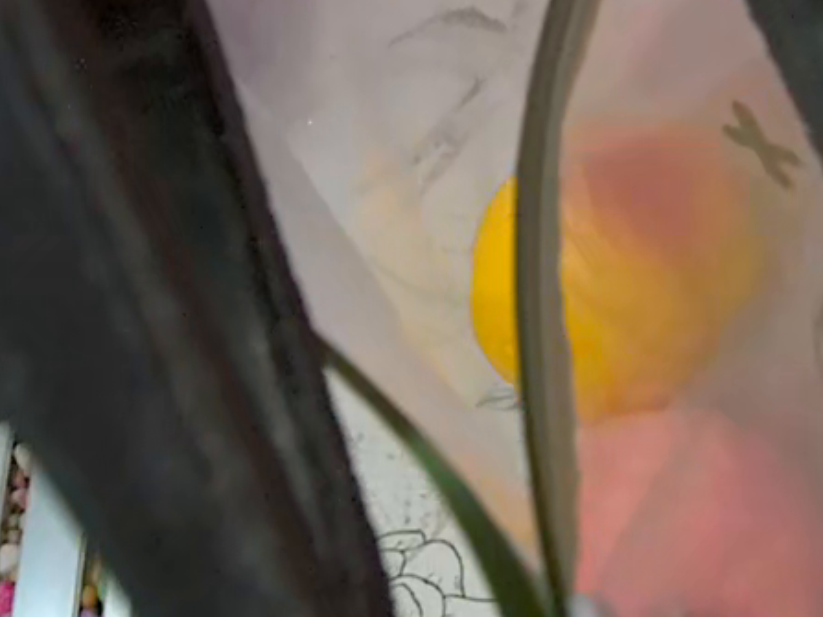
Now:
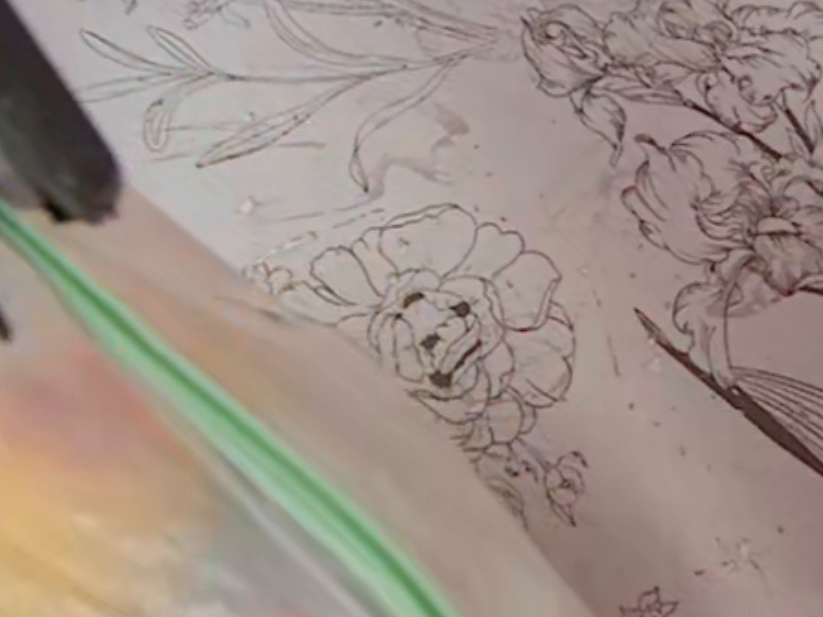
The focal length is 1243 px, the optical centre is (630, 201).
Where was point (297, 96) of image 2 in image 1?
hidden
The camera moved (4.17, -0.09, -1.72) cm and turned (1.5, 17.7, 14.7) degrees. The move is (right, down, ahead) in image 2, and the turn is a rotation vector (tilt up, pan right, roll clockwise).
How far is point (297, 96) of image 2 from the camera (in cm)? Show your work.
Same point in image 1: hidden, so can't triangulate
Depth by eye ≈ 53.1 cm
